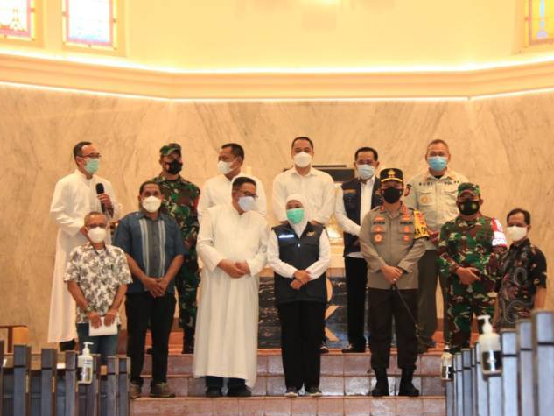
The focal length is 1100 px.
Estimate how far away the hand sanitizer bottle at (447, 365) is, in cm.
800.8
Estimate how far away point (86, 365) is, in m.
6.988
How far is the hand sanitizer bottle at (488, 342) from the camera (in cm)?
535.9
